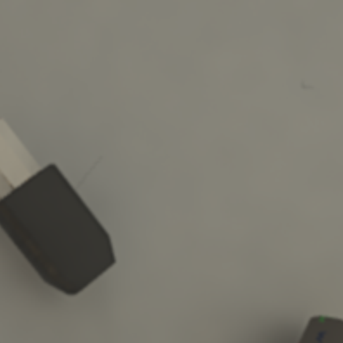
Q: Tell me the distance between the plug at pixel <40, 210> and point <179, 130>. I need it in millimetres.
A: 49
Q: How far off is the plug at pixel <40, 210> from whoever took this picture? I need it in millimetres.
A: 161
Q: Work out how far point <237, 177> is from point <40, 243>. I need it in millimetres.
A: 62
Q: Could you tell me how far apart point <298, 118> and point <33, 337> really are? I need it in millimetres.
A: 96
